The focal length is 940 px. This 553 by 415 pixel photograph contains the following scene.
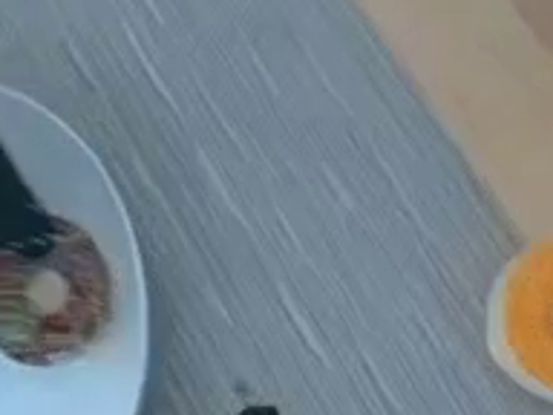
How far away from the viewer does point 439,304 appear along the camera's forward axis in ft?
0.982

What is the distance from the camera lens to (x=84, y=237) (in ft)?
1.075

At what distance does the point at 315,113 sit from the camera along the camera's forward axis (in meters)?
0.333

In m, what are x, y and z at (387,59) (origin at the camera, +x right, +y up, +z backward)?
(0.039, 0.051, -0.332)

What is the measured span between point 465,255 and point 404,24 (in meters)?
0.087

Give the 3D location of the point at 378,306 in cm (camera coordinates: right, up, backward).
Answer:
(3.4, -3.3, -30.5)

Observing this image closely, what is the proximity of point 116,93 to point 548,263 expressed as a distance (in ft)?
0.567

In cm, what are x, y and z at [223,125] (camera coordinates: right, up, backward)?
(-1.8, 2.8, -34.2)

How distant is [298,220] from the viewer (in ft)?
1.057

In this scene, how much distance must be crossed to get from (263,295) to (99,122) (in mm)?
94

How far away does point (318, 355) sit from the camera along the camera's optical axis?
1.001 ft

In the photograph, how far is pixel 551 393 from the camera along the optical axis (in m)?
0.270

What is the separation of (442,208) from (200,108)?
9.7 cm

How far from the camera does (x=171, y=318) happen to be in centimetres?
32.4

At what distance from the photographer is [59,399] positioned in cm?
32.1

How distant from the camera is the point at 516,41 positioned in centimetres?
32.1

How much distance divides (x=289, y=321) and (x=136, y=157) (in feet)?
0.282

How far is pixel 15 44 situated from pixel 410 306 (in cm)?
18.8
